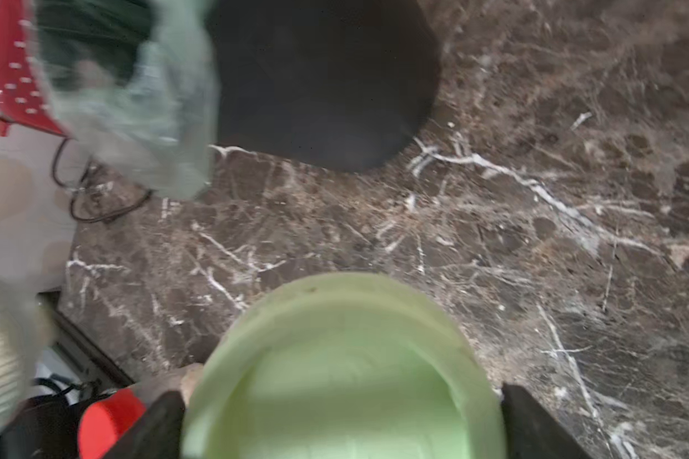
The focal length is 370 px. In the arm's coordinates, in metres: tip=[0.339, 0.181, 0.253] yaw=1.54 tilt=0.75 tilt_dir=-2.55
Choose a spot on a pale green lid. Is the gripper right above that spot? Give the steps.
Pale green lid: at (343, 429)
Where the gripper would land: (345, 409)
Gap right in the picture ≈ -0.002 m
Gap up in the picture ≈ -0.006 m
Picture right, in the arm's axes = (cos(yaw), sin(yaw)) = (cos(1.54), sin(1.54)) = (0.031, 1.000)
Picture up, in the arm's axes = (-sin(yaw), cos(yaw)) = (-1.000, 0.031)
Move = gap right · picture right + gap up · picture up = -0.002 · (0.031, 1.000) + (-0.006) · (-1.000, 0.031) = (0.006, -0.002) m
New position = tip + move = (0.339, 0.181) + (0.006, -0.002) = (0.345, 0.179) m
Length of the move = √(0.006² + (-0.002)²) = 0.006 m
Lined up (within 0.02 m)? 0.006 < 0.02, so yes
